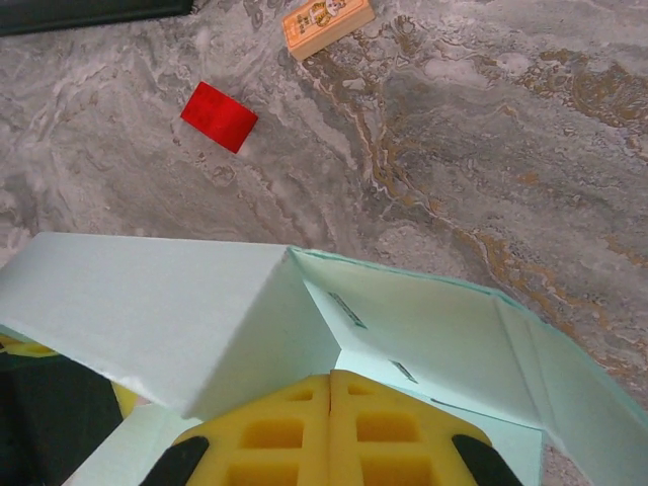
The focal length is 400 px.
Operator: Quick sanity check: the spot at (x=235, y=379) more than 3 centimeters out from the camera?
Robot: Yep
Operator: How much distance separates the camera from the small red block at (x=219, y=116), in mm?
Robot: 281 millimeters
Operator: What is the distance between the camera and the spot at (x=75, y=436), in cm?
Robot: 16.6 centimeters
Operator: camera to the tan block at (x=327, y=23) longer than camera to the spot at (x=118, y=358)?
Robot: Yep
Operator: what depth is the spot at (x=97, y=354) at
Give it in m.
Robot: 0.085 meters
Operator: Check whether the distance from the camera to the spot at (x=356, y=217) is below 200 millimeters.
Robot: Nope
